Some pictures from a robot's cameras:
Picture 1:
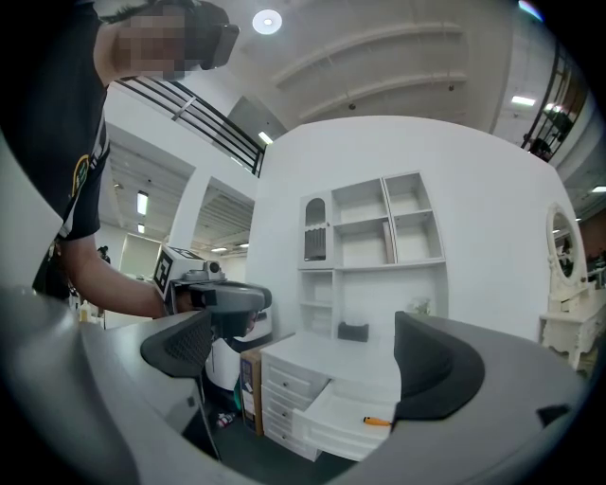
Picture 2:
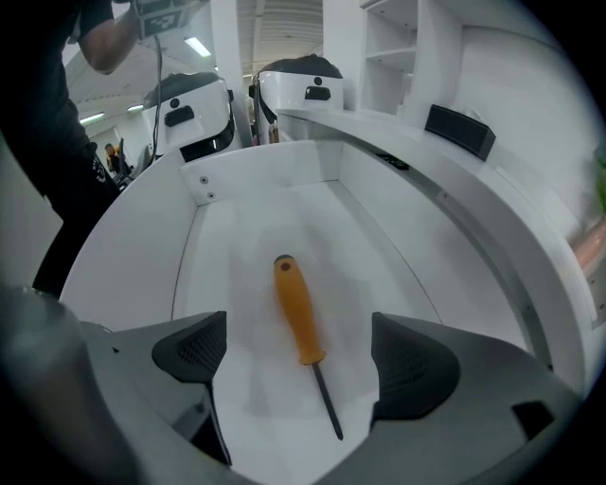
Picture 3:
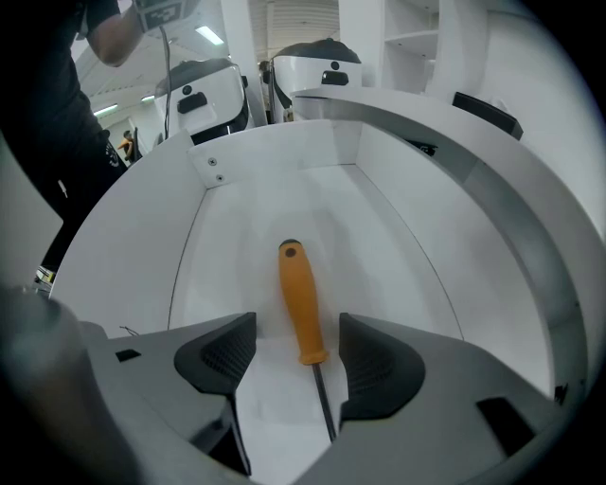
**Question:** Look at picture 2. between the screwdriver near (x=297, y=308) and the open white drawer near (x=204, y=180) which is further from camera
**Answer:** The open white drawer

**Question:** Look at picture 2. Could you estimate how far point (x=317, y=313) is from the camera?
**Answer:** 0.13 m

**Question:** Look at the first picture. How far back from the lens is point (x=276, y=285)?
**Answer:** 1.43 m

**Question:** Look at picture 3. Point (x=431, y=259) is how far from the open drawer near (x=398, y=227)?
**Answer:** 0.05 m

